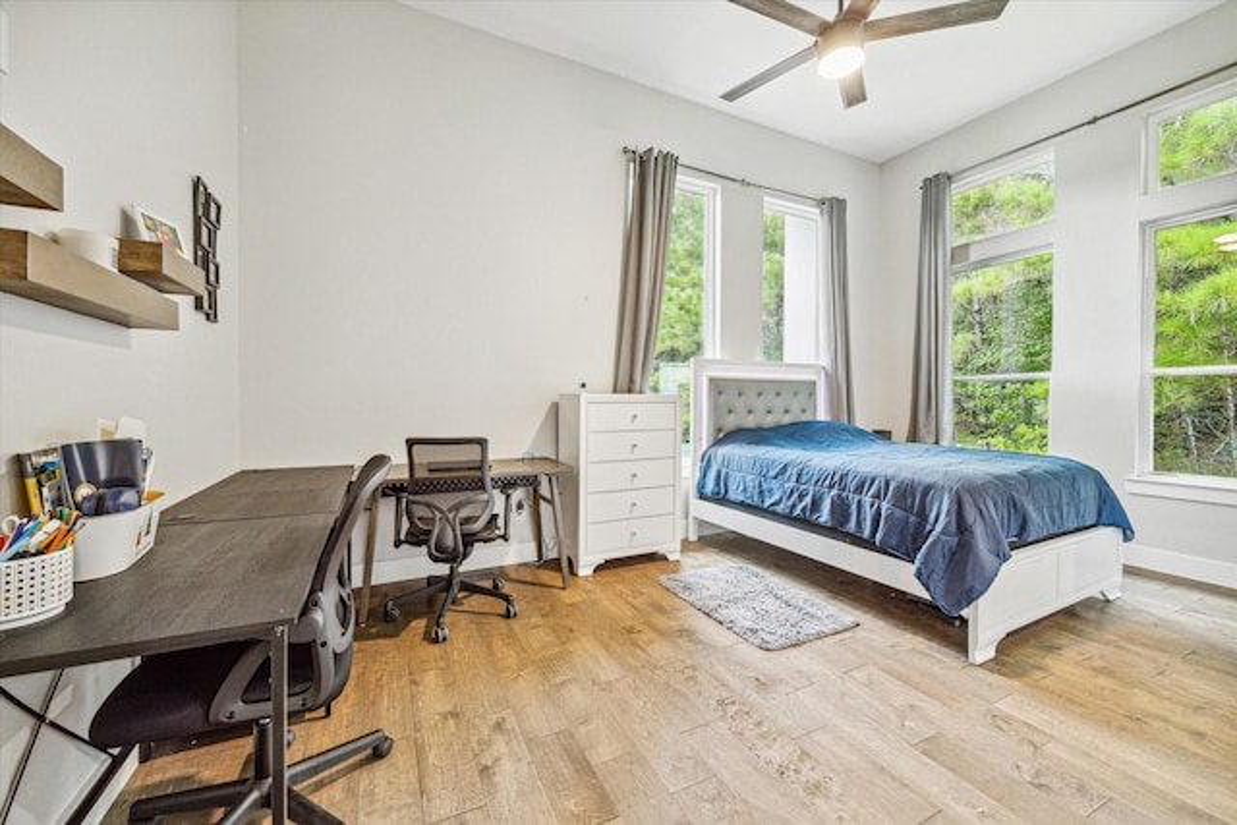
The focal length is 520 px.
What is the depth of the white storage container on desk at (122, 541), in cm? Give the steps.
Edge pixels: (162, 491), (76, 581)
True span ≈ 25.3 cm
Apparent span = √((162 - 76)² + (581 - 491)²) = 124 px
Depth = focal length · true span / apparent span = 520 · 25.3 / 124 = 106.1 cm
